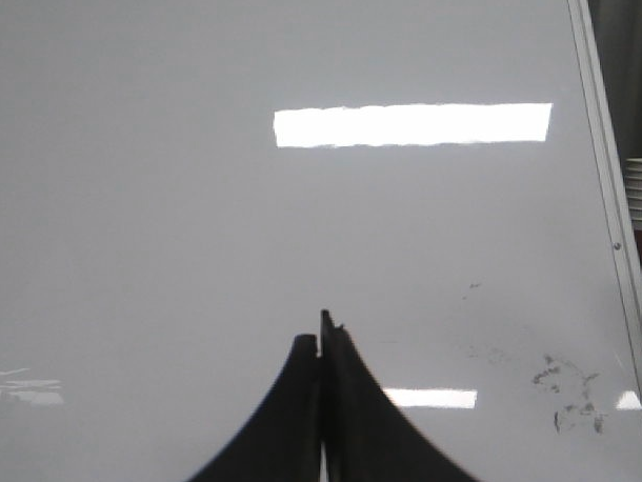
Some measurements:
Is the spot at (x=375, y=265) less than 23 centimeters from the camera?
no
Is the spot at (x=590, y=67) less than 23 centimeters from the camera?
no
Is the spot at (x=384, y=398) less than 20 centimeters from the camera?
yes
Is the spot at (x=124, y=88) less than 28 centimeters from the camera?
no
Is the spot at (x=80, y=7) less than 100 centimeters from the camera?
yes
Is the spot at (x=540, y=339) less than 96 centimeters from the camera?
yes
